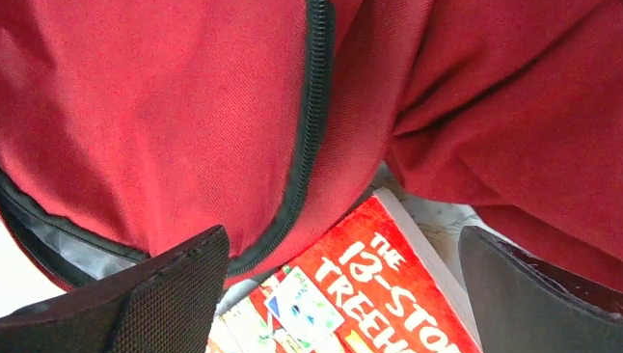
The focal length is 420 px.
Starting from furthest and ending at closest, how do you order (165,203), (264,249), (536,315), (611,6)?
1. (165,203)
2. (264,249)
3. (611,6)
4. (536,315)

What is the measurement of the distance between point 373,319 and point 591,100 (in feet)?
0.459

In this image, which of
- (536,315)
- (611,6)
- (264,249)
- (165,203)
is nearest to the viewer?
(536,315)

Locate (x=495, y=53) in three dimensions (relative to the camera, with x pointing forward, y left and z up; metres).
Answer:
(0.155, -0.070, 0.047)

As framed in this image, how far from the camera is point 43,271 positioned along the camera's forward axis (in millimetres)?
276

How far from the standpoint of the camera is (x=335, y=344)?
0.226m

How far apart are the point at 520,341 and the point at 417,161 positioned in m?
0.102

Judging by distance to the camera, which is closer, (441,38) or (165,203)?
(441,38)

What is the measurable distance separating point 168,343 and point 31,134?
230mm

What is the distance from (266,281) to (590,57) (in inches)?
7.65

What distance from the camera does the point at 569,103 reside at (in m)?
0.152

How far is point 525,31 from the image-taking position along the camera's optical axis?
148 millimetres

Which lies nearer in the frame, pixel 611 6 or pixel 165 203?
pixel 611 6

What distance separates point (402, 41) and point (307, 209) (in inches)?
3.43

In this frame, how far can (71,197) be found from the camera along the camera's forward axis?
0.273 m

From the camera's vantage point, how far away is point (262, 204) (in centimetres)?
20.6

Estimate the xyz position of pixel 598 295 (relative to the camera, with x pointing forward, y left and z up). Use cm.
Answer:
(7.8, -5.7, -2.4)

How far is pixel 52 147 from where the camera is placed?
0.275 m

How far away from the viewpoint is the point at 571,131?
157 millimetres

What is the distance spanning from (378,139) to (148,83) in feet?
0.502

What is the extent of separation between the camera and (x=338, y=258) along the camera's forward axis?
0.215 m

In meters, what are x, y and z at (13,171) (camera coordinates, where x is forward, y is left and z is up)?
(0.267, 0.182, 0.003)

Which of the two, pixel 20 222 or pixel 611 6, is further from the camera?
pixel 20 222
